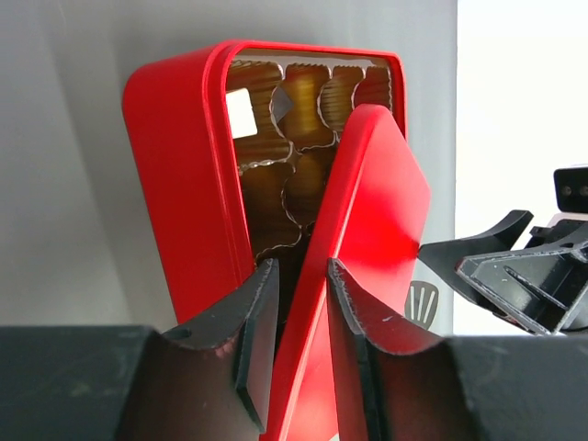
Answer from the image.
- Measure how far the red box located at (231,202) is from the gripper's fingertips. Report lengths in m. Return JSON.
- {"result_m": 0.040}
